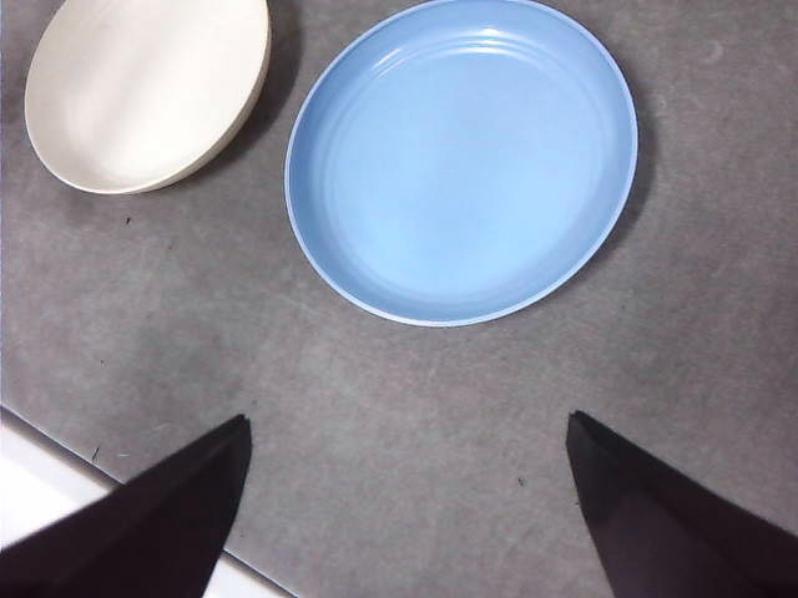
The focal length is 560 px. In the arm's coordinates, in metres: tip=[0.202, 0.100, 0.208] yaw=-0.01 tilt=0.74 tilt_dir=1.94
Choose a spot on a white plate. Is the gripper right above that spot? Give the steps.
White plate: at (142, 86)
Where the gripper would land: (521, 459)
Offset right in the image: about -0.263 m
Offset up in the image: about 0.264 m
Image right, in the arm's axes = (cos(yaw), sin(yaw)) = (cos(-0.01), sin(-0.01)) = (1.000, -0.010)
Image up, in the arm's axes = (-sin(yaw), cos(yaw)) = (0.010, 1.000)
Move = offset right * image right + offset up * image up = -0.263 * (1.000, -0.010) + 0.264 * (0.010, 1.000) = (-0.260, 0.267) m
New position = tip + move = (0.202, 0.100) + (-0.260, 0.267) = (-0.058, 0.367) m
Length of the move = sqrt((-0.260)^2 + 0.267^2) = 0.373 m
Lined up (within 0.02 m)? 0.373 >= 0.02, so no
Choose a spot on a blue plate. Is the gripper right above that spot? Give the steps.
Blue plate: at (461, 161)
Where the gripper would land: (521, 459)
Offset right in the image: about -0.026 m
Offset up in the image: about 0.172 m
Image right, in the arm's axes = (cos(yaw), sin(yaw)) = (cos(-0.01), sin(-0.01)) = (1.000, -0.010)
Image up, in the arm's axes = (-sin(yaw), cos(yaw)) = (0.010, 1.000)
Move = offset right * image right + offset up * image up = -0.026 * (1.000, -0.010) + 0.172 * (0.010, 1.000) = (-0.024, 0.172) m
New position = tip + move = (0.202, 0.100) + (-0.024, 0.172) = (0.178, 0.272) m
Length of the move = sqrt((-0.024)^2 + 0.172^2) = 0.174 m
Lined up (within 0.02 m)? 0.174 >= 0.02, so no
